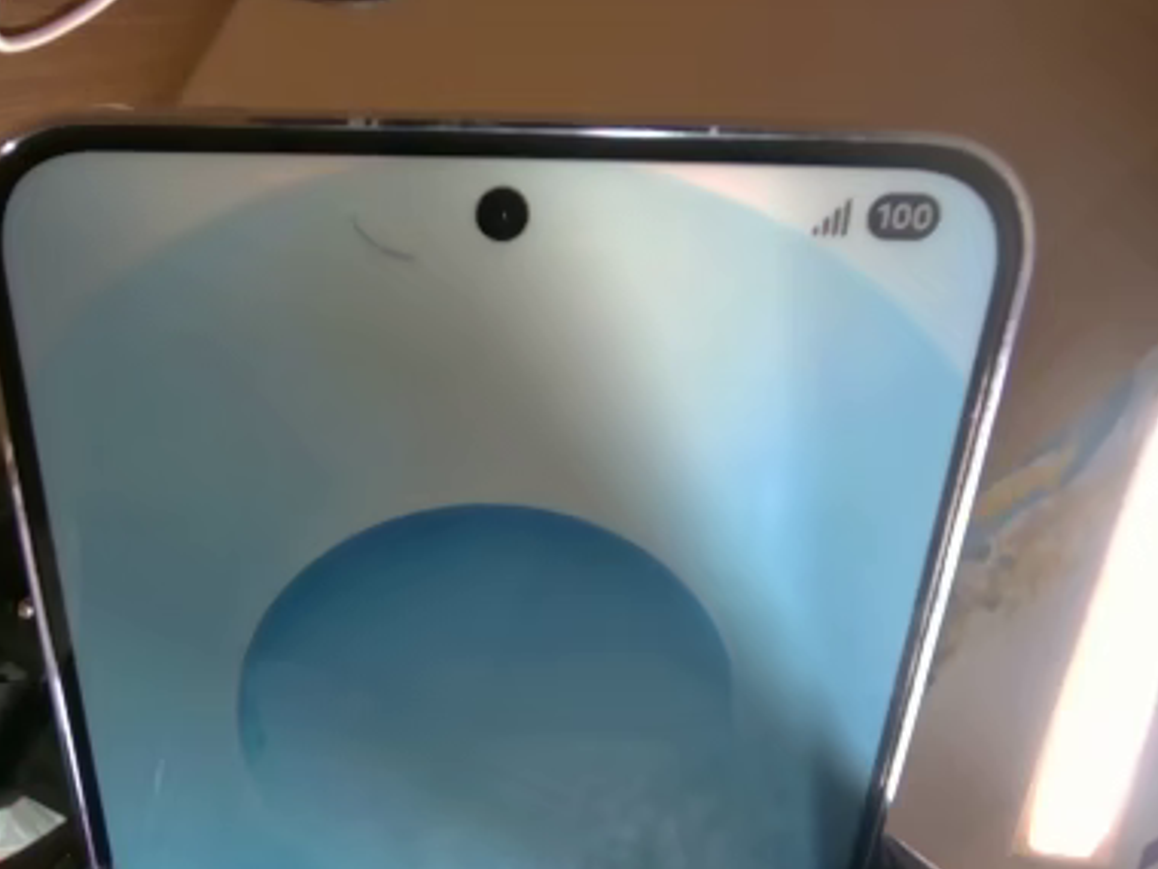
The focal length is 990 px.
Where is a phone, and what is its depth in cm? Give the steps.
Pixel: (498, 404)
Edge pixels: (41, 597), (940, 597)
Span in the image = 940 - 41 = 899 px
Physical span ≈ 7.0 cm
Depth = focal length · physical span / span in the image = 990 · 7.0 / 899 = 7.7 cm
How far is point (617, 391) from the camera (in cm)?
7.1
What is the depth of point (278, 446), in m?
0.072
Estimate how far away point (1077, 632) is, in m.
2.005
